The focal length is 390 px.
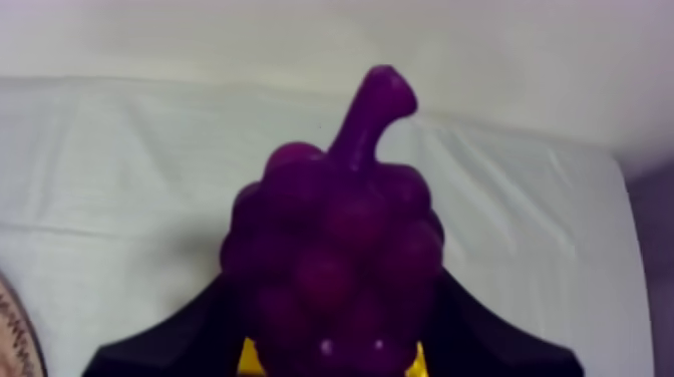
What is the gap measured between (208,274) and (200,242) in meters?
0.034

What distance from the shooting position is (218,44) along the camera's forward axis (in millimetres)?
401

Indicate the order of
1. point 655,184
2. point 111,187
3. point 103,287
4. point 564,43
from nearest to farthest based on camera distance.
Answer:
point 103,287
point 111,187
point 564,43
point 655,184

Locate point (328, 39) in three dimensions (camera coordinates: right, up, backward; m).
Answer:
(-0.022, 0.166, -0.408)

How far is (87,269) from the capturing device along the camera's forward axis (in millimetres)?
329

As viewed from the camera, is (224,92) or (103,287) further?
(224,92)

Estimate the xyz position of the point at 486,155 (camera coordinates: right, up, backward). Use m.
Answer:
(0.192, 0.047, -0.518)

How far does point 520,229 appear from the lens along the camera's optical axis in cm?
49.1

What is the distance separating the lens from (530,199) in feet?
1.687

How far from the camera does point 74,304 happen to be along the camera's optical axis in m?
0.313

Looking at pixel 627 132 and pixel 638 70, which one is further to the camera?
pixel 627 132

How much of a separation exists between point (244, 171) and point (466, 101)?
0.310 m

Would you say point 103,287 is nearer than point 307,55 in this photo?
Yes

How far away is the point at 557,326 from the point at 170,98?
0.579m

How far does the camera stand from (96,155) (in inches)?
14.57

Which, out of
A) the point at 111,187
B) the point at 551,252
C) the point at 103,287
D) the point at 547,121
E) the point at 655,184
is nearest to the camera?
the point at 103,287

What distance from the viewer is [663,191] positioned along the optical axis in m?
0.679

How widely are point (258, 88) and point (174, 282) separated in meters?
0.246

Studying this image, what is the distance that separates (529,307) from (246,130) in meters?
0.416

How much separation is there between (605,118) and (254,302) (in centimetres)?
65.5

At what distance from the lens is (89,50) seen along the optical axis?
375 millimetres

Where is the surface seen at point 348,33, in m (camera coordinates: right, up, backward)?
(0.000, 0.170, -0.402)

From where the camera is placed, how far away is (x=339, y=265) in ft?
0.303
